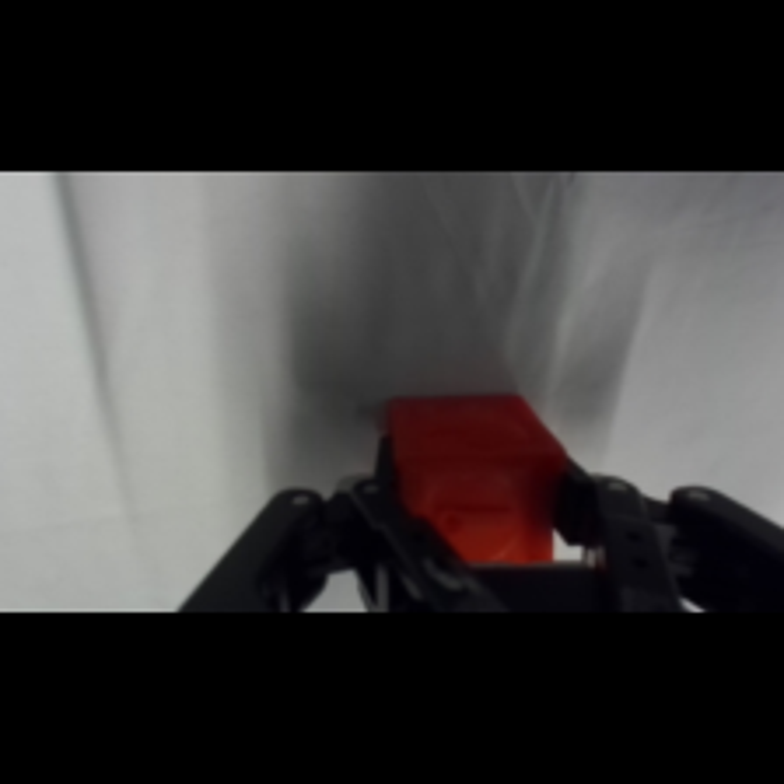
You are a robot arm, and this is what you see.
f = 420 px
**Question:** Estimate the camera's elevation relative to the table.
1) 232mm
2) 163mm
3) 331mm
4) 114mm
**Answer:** 2) 163mm

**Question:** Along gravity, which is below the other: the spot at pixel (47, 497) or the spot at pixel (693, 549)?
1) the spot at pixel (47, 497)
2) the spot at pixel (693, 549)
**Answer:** 1) the spot at pixel (47, 497)

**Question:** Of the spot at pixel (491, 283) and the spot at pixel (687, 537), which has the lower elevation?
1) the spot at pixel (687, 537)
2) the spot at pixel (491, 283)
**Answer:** 2) the spot at pixel (491, 283)

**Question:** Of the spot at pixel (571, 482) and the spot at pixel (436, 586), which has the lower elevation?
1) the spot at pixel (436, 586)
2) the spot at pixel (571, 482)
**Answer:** 2) the spot at pixel (571, 482)

